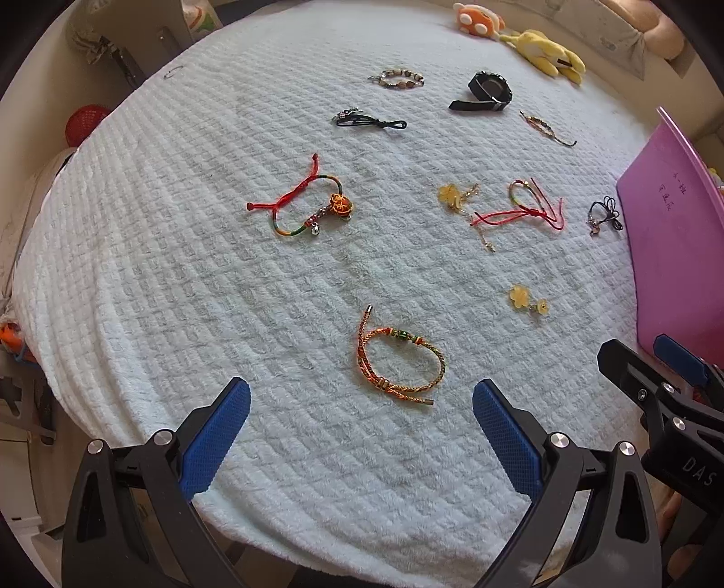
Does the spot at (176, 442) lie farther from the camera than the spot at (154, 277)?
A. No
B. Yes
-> A
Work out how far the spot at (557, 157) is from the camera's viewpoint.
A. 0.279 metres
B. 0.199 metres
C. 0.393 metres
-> A
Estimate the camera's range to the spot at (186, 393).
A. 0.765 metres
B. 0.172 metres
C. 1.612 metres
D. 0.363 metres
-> B
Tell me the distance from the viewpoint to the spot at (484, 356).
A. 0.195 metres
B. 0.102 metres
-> A
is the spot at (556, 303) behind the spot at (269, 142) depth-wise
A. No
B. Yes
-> A
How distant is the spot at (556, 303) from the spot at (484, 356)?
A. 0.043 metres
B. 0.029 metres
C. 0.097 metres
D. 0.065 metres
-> C
